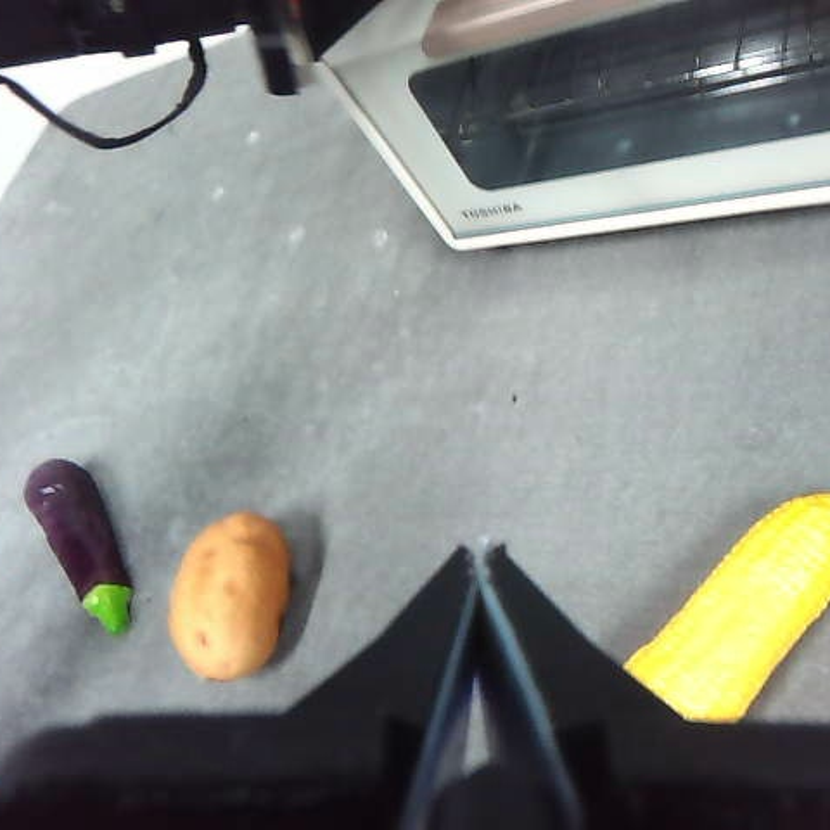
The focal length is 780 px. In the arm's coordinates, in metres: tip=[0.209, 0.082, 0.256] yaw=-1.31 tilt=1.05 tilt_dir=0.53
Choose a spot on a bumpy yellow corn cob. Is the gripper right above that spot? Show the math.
Bumpy yellow corn cob: at (749, 606)
Where the gripper would land: (727, 802)
Gap right in the picture ≈ 0.028 m
Gap up in the picture ≈ 0.061 m
Picture right, in the arm's axes = (cos(yaw), sin(yaw)) = (cos(-1.31), sin(-1.31)) = (0.258, -0.966)
Picture up, in the arm's axes = (-sin(yaw), cos(yaw)) = (0.966, 0.258)
Move = gap right * picture right + gap up * picture up = 0.028 * (0.258, -0.966) + 0.061 * (0.966, 0.258) = (0.066, -0.011) m
Goal = tip + move = (0.209, 0.082) + (0.066, -0.011) = (0.275, 0.071) m
Length of the move = sqrt(0.066^2 + (-0.011)^2) = 0.067 m
Lined up (within 0.02 m)? 0.067 >= 0.02, so no
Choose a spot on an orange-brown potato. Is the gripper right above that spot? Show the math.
Orange-brown potato: at (232, 593)
Where the gripper would land: (727, 802)
Gap right in the picture ≈ -0.235 m
Gap up in the picture ≈ 0.107 m
Picture right, in the arm's axes = (cos(yaw), sin(yaw)) = (cos(-1.31), sin(-1.31)) = (0.258, -0.966)
Picture up, in the arm's axes = (-sin(yaw), cos(yaw)) = (0.966, 0.258)
Move = gap right * picture right + gap up * picture up = -0.235 * (0.258, -0.966) + 0.107 * (0.966, 0.258) = (0.043, 0.255) m
Goal = tip + move = (0.209, 0.082) + (0.043, 0.255) = (0.252, 0.337) m
Length of the move = sqrt(0.043^2 + 0.255^2) = 0.259 m
Lined up (within 0.02 m)? 0.259 >= 0.02, so no
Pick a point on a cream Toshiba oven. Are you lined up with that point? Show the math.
Cream Toshiba oven: at (680, 104)
Where the gripper would land: (727, 802)
Gap right in the picture ≈ 0.045 m, after correcting for the viewing angle (in raw pixels, the point is left of the landing spot)
Gap up in the picture ≈ 0.285 m
Picture right, in the arm's axes = (cos(yaw), sin(yaw)) = (cos(-1.31), sin(-1.31)) = (0.258, -0.966)
Picture up, in the arm's axes = (-sin(yaw), cos(yaw)) = (0.966, 0.258)
Move = gap right * picture right + gap up * picture up = 0.045 * (0.258, -0.966) + 0.285 * (0.966, 0.258) = (0.287, 0.030) m
Goal = tip + move = (0.209, 0.082) + (0.287, 0.030) = (0.496, 0.112) m
Length of the move = sqrt(0.287^2 + 0.030^2) = 0.289 m
Lined up (within 0.02 m)? 0.289 >= 0.02, so no
